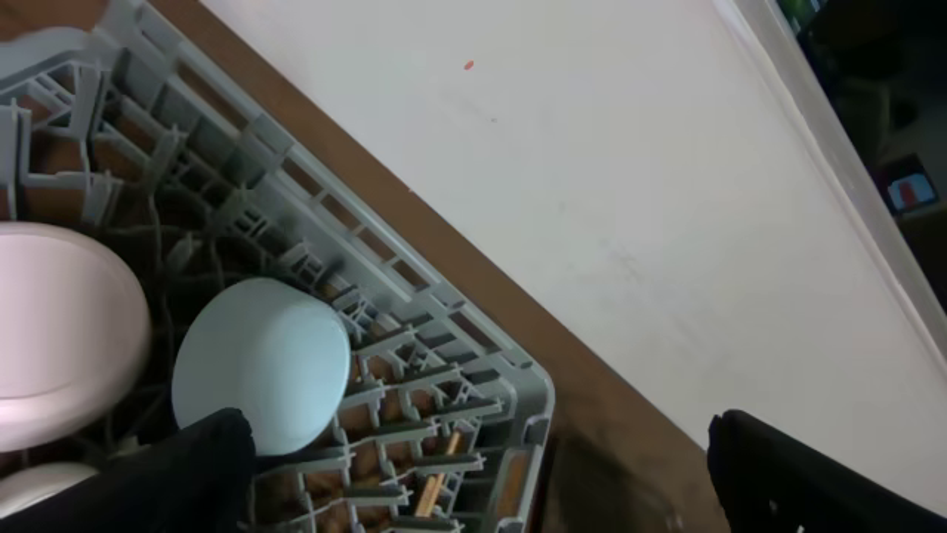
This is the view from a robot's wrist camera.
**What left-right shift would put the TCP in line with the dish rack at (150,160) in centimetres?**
left by 23.5 cm

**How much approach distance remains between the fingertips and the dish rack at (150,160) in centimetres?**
27.0 cm

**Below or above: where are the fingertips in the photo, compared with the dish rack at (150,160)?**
below

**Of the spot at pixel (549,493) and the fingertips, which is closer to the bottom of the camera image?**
the spot at pixel (549,493)

